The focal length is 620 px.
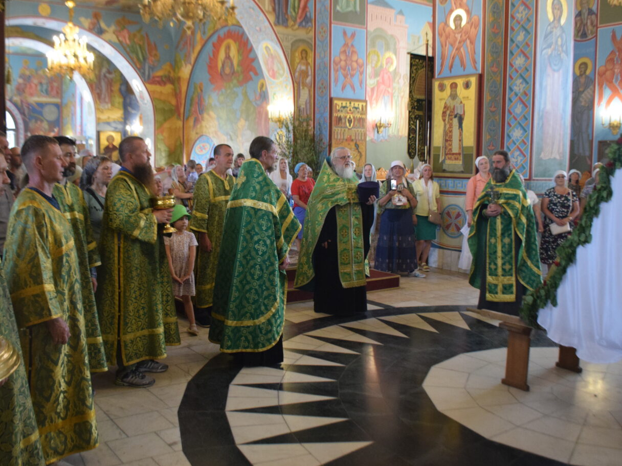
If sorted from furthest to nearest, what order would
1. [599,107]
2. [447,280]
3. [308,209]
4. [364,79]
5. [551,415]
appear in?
[599,107], [364,79], [447,280], [308,209], [551,415]

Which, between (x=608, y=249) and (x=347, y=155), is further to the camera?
(x=347, y=155)

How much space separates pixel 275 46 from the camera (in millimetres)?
12218

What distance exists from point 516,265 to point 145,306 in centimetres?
405

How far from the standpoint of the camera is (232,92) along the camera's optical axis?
53.8 feet

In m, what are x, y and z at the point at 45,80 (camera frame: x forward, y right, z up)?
(22.27, -9.62, 5.52)

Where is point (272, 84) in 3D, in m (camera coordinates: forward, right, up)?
(12.45, -0.76, 2.97)

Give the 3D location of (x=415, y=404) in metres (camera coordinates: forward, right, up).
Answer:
(4.34, 0.72, -1.19)

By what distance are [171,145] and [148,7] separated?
846 cm

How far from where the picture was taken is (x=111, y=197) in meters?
4.39

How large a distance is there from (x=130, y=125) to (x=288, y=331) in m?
15.2

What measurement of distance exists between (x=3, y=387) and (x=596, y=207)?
3.82m

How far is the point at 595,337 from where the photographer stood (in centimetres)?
430

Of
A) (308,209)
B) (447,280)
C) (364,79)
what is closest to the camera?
(308,209)

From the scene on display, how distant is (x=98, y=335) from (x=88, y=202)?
1320 mm

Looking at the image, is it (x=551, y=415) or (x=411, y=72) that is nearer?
(x=551, y=415)

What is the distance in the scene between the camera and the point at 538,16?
9.29m

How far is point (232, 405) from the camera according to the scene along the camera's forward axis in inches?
168

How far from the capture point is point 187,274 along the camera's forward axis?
6.05 metres

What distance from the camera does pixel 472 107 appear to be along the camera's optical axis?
32.2ft

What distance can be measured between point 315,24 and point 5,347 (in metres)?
10.8

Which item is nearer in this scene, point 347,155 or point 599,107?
point 347,155

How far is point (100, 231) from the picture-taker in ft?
16.3
